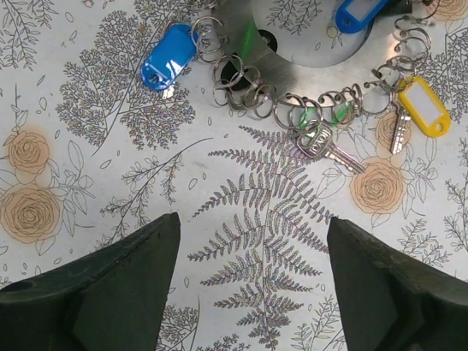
Q1. If you faced the camera, which of your ears, right or left, would be farther from the yellow tag located at (419,100)?
[1] left [2] right
A1. 2

Q2. Which horizontal direction in the image must a gripper holding the yellow tag located at (419,100) go to deliver it to the blue tag located at (170,56), right or left?
[1] right [2] left
A2. 2

